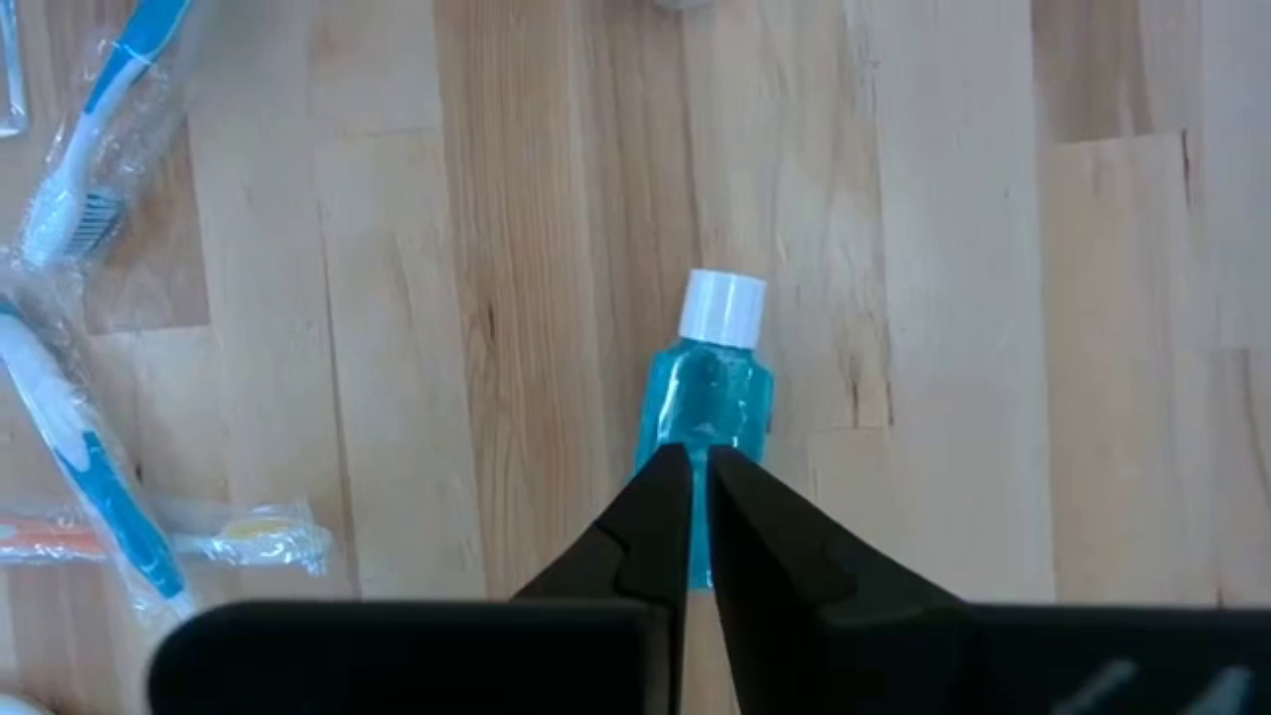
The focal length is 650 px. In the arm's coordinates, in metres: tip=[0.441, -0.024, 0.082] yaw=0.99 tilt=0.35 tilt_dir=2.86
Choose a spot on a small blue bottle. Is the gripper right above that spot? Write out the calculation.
Small blue bottle: pixel (707, 394)
Spot straight below the gripper: (700, 420)
Gap right in the picture ~ 0.002 m
Gap up in the picture ~ 0.007 m
Picture right, in the arm's axes = (cos(yaw), sin(yaw)) = (cos(0.99), sin(0.99)) = (0.549, 0.836)
Picture up, in the arm's axes = (-sin(yaw), cos(yaw)) = (-0.836, 0.549)
Move = gap right * picture right + gap up * picture up = 0.002 * (0.549, 0.836) + 0.007 * (-0.836, 0.549) = (-0.005, 0.006) m
Target = tip + move = (0.441, -0.024) + (-0.005, 0.006) = (0.436, -0.018) m
Length of the move = sqrt((-0.005)**2 + 0.006**2) = 0.008 m
Lined up (within 0.02 m)? 0.008 < 0.02, so yes
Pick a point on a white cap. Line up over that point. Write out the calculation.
White cap: pixel (721, 316)
Spot straight below the gripper: (700, 420)
Gap right in the picture ~ 0.006 m
Gap up in the picture ~ 0.029 m
Picture right, in the arm's axes = (cos(yaw), sin(yaw)) = (cos(0.99), sin(0.99)) = (0.549, 0.836)
Picture up, in the arm's axes = (-sin(yaw), cos(yaw)) = (-0.836, 0.549)
Move = gap right * picture right + gap up * picture up = 0.006 * (0.549, 0.836) + 0.029 * (-0.836, 0.549) = (-0.021, 0.021) m
Target = tip + move = (0.441, -0.024) + (-0.021, 0.021) = (0.420, -0.003) m
Length of the move = sqrt((-0.021)**2 + 0.021**2) = 0.030 m
Lined up before the move (within 0.02 m)? 0.030 >= 0.02, so no
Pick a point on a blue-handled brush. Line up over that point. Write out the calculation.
Blue-handled brush: pixel (72, 219)
Spot straight below the gripper: (700, 420)
Gap right in the picture ~ -0.198 m
Gap up in the picture ~ 0.061 m
Picture right, in the arm's axes = (cos(yaw), sin(yaw)) = (cos(0.99), sin(0.99)) = (0.549, 0.836)
Picture up, in the arm's axes = (-sin(yaw), cos(yaw)) = (-0.836, 0.549)
Move = gap right * picture right + gap up * picture up = -0.198 * (0.549, 0.836) + 0.061 * (-0.836, 0.549) = (-0.160, -0.132) m
Target = tip + move = (0.441, -0.024) + (-0.160, -0.132) = (0.281, -0.156) m
Length of the move = sqrt((-0.160)**2 + (-0.132)**2) = 0.207 m
Lined up before the move (within 0.02 m)? 0.207 >= 0.02, so no
